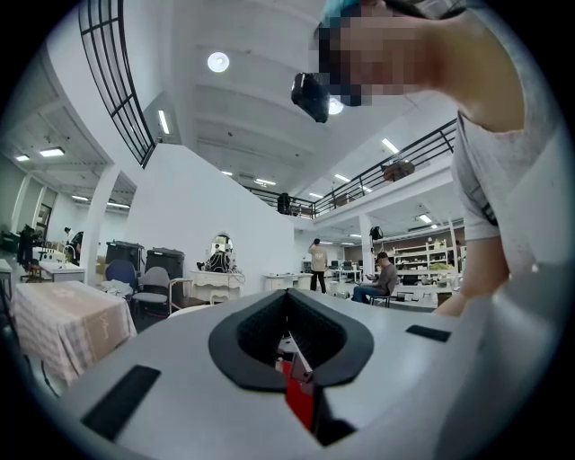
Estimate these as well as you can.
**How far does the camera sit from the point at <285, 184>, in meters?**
8.485 m

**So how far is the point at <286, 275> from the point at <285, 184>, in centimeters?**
690.2 cm

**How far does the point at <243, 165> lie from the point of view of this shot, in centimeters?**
681.6 cm

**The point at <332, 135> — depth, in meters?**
4.843 m

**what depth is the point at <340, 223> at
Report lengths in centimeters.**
469.1 cm

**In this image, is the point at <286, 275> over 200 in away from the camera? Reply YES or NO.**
NO

